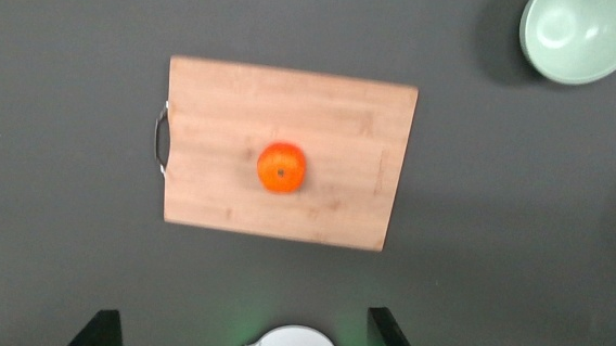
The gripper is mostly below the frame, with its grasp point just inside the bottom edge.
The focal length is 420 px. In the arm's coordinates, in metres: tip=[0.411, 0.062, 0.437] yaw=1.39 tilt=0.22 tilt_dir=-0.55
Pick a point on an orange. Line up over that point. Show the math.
Orange: pixel (282, 161)
Where the gripper would land: (289, 132)
Offset right in the image ≈ -0.006 m
Offset up in the image ≈ -0.027 m
Image right, in the arm's axes = (cos(yaw), sin(yaw)) = (cos(1.39), sin(1.39)) = (0.180, 0.984)
Image up, in the arm's axes = (-sin(yaw), cos(yaw)) = (-0.984, 0.180)
Move = offset right · image right + offset up · image up = -0.006 · (0.180, 0.984) + (-0.027) · (-0.984, 0.180) = (0.025, -0.011) m
New position = tip + move = (0.411, 0.062) + (0.025, -0.011) = (0.436, 0.051) m
Distance to move = √(0.025² + (-0.011)²) = 0.027 m
Lined up to begin with (within 0.02 m)? 0.027 ≥ 0.02, so no
